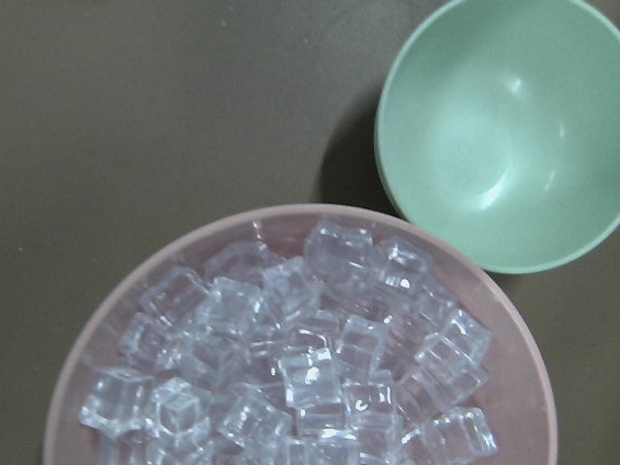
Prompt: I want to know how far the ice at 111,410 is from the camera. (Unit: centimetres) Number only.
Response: 22.0

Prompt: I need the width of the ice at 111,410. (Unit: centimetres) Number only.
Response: 2.4

